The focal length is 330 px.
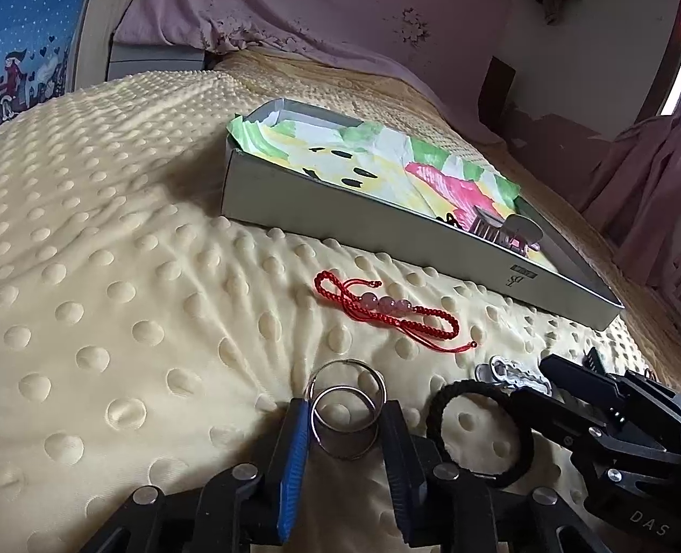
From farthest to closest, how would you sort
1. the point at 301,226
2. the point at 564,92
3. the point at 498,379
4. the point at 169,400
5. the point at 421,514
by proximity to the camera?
the point at 564,92 → the point at 301,226 → the point at 498,379 → the point at 169,400 → the point at 421,514

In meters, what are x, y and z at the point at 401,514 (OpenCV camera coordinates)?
(0.015, 0.056, 0.063)

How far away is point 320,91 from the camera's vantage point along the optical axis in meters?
0.77

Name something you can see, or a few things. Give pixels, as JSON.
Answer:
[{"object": "red bracelet", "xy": [387, 309]}, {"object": "silver rings", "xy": [346, 409]}]

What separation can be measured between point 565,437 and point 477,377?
51mm

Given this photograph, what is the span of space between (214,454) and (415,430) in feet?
0.24

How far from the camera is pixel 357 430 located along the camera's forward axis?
0.10m

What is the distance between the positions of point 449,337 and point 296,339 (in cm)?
7.1

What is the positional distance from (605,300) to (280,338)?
261 mm

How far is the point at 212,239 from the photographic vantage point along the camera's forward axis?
0.14m

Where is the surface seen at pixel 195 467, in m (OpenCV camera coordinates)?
(-0.039, 0.049, 0.071)

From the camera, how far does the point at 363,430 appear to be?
0.10 meters

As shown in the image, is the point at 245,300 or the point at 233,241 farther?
the point at 233,241

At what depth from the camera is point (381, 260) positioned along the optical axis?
17.3cm

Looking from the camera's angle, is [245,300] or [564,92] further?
[564,92]

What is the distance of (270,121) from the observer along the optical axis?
30.5cm

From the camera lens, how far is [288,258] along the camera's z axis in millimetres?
147

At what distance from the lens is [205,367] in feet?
0.31
